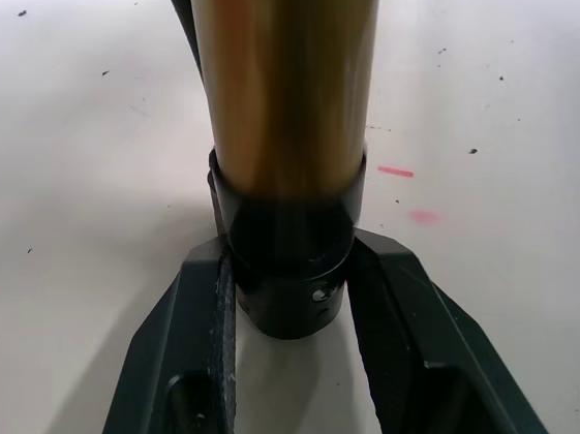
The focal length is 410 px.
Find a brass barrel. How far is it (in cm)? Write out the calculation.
Position in the image: (295, 146)
Edges: (204, 78), (369, 78)
Size in pixels = 369 - 204 = 165 px
Physical size ~ 2.4 cm
Distance = focal length * physical size / size in pixels = 410 * 2.4 / 165 = 6.0 cm
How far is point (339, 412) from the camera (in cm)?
8.8
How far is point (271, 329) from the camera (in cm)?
9.3
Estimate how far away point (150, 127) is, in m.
0.142
